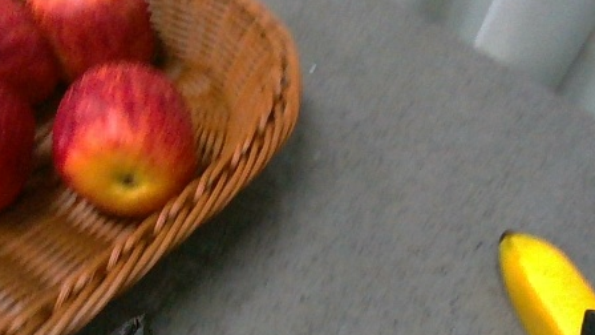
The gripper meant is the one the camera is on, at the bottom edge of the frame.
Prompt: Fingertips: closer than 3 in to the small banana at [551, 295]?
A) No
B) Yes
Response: A)

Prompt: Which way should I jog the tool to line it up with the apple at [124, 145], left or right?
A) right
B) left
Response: B)

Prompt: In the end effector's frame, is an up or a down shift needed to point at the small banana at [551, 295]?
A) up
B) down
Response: B)

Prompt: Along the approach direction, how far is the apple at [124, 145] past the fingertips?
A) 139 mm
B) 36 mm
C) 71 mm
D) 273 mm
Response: A)

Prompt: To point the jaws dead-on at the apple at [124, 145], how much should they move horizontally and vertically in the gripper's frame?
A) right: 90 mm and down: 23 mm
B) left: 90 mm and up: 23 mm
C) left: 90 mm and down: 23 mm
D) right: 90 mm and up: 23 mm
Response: C)

